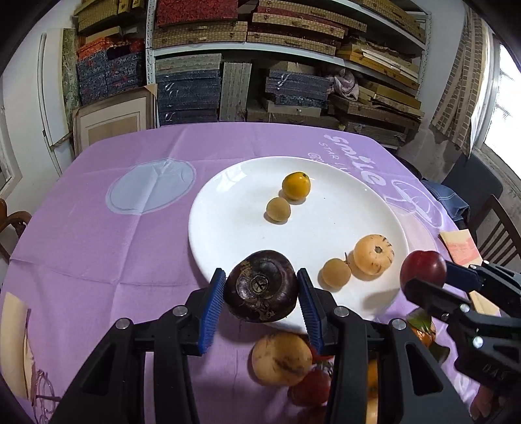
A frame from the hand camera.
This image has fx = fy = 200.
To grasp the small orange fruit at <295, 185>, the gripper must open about 39 mm.
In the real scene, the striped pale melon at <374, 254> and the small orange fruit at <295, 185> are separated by 129 mm, point to point.
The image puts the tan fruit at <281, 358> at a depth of 110 mm.
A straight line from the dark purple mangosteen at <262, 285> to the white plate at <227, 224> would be 130 mm long.
